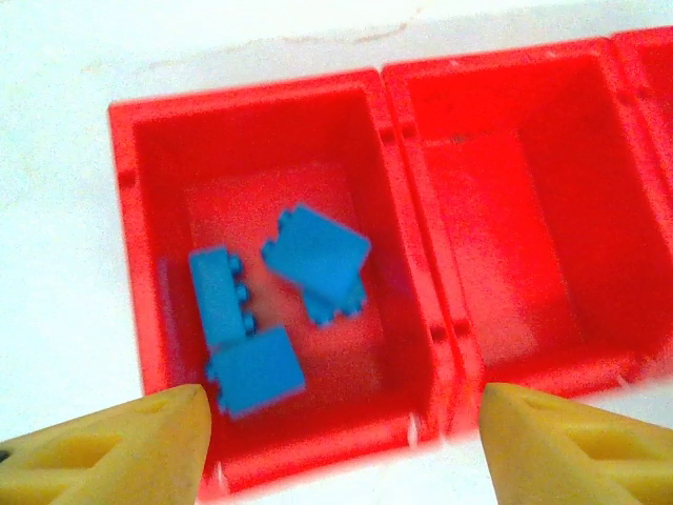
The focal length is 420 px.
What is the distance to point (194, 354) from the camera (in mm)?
192

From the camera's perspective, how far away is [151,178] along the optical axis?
183 mm

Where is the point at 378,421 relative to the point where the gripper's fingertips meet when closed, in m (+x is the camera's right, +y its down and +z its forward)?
(0.018, 0.044, 0.099)

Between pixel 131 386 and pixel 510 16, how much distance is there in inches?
13.69

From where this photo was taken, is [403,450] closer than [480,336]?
Yes

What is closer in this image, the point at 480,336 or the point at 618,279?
the point at 618,279

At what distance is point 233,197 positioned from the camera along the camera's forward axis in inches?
9.72

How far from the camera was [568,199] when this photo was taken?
24.3cm

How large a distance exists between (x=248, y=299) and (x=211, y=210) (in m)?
0.057

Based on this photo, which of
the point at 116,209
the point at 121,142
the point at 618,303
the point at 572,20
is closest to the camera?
the point at 121,142

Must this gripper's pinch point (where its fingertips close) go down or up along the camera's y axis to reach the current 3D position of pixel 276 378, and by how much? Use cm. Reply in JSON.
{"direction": "down", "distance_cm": 2.6}

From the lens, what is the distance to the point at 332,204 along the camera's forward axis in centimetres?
25.2

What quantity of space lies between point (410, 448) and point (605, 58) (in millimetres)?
215

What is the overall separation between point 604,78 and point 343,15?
169 mm

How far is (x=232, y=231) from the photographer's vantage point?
0.797 ft

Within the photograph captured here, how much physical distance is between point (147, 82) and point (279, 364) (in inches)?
7.59

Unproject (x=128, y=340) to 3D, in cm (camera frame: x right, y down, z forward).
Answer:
(-11.6, 4.9, 22.8)

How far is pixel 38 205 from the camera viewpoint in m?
0.237

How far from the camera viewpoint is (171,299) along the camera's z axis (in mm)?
178

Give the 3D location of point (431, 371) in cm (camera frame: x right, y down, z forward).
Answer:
(3.9, 4.9, 17.0)

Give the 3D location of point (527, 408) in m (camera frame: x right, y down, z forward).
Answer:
(0.035, 0.029, 0.076)

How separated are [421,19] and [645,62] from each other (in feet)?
0.462

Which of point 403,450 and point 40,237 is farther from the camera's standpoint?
point 40,237

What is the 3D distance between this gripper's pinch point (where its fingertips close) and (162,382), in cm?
9.2

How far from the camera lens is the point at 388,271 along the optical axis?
8.06 inches

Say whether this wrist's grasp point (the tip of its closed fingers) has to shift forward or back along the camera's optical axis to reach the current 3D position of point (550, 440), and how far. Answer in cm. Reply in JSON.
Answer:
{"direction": "back", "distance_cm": 2.8}

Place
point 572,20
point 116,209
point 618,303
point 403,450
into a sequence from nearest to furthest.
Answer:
point 403,450 → point 618,303 → point 116,209 → point 572,20
